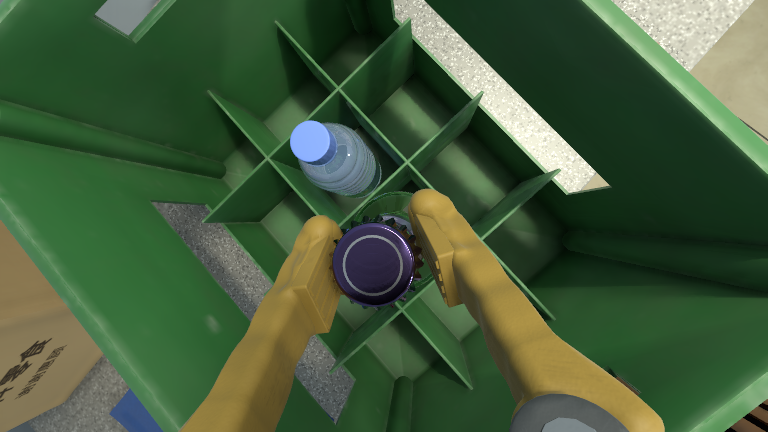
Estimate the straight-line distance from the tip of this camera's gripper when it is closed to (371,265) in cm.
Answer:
3.2

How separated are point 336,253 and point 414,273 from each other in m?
0.03

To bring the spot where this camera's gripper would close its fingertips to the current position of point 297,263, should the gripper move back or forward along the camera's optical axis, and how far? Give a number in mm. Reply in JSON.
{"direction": "back", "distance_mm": 23}

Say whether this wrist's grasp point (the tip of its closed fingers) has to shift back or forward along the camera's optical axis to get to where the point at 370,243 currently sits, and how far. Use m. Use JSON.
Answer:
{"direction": "back", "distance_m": 0.031}

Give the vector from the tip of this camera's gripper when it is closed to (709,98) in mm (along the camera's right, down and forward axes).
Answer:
(141, -58, 3)

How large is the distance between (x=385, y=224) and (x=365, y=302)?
0.03 m

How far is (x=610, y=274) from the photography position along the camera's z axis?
27.7 centimetres

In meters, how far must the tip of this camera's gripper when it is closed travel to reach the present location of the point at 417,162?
0.21

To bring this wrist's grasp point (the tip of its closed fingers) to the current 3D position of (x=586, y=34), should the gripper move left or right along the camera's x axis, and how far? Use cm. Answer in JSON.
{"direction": "right", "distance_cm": 9.9}

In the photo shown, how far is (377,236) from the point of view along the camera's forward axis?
104mm

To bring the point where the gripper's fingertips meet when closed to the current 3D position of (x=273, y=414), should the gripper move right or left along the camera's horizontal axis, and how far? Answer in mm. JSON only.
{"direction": "left", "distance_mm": 26}

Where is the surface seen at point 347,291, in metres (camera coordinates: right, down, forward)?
(-0.012, 0.025, 0.106)

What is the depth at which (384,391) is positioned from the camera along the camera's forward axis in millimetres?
366

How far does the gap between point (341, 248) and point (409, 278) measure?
0.02m

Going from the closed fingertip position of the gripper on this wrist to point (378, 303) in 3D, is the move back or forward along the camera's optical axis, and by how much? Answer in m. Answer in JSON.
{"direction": "back", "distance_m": 0.031}

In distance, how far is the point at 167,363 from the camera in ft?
0.61

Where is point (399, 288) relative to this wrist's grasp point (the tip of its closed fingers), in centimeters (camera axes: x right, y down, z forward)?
(0.7, 1.6, -3.2)

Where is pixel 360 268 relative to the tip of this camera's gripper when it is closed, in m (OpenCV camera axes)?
(-0.005, 0.009, -0.030)

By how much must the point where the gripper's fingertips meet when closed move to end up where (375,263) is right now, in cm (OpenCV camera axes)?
(-0.1, 0.8, -3.1)

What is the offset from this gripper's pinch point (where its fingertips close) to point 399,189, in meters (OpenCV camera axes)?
(0.021, -0.040, 0.268)
